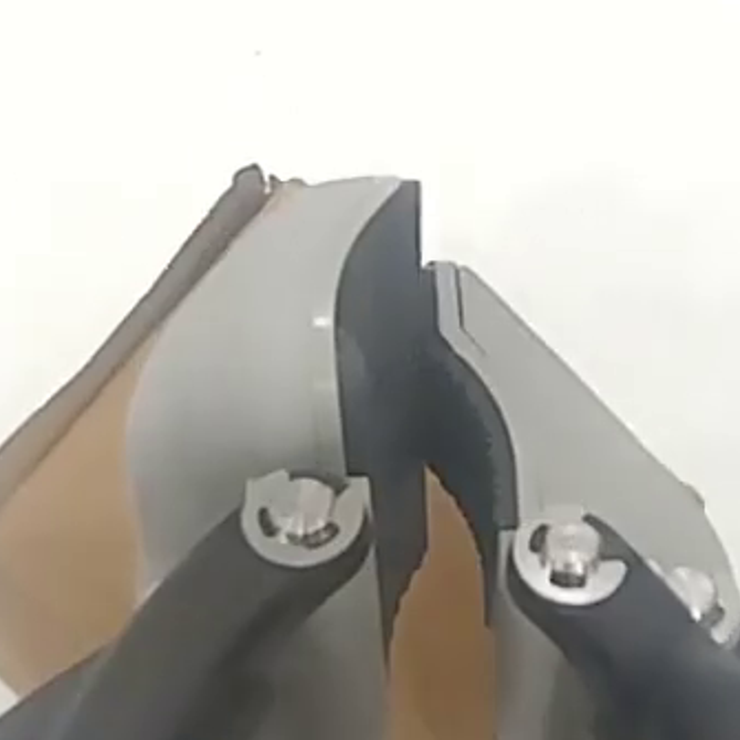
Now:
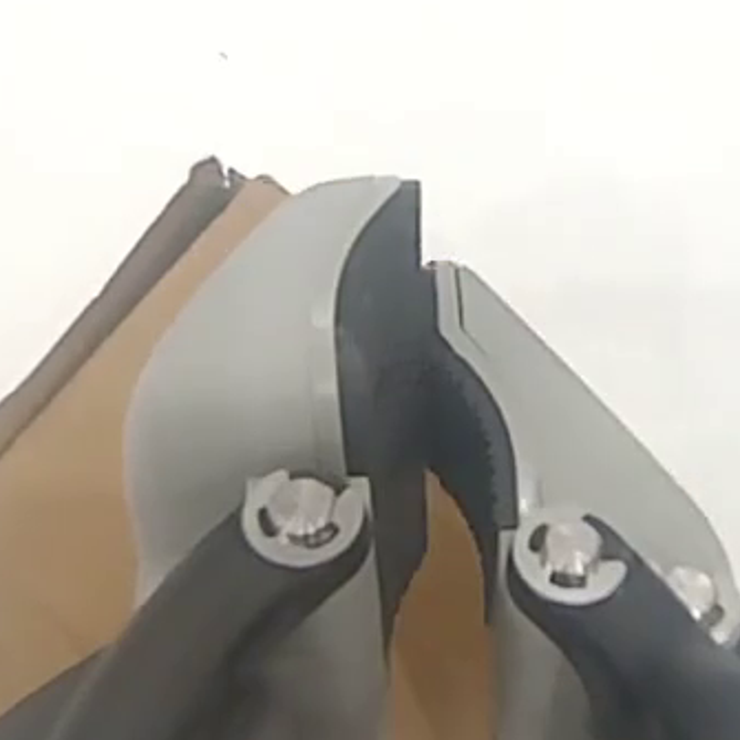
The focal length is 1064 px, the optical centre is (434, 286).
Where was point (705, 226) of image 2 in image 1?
[717, 205]
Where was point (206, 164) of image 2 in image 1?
[247, 171]
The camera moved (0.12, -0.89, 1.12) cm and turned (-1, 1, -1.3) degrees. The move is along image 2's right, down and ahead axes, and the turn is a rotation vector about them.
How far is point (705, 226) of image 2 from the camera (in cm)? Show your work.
Same point in image 1: (717, 205)
Lens distortion: small
With the camera's turn undone = (717, 205) rotated by (1, -1, 1.3) degrees = (700, 193)
Disparity in y = 193 - 226 = -33 px
Pixels from centre = 193 - 286 = -93 px
Depth = (focal length × move down - pixels from centre × move ahead) / disparity = (1064 × (-0.89) - (-93) × 1.12) / (-33) = (-946.96 - (-104.16)) / (-33) = -842.8 / (-33) = 25.5 cm
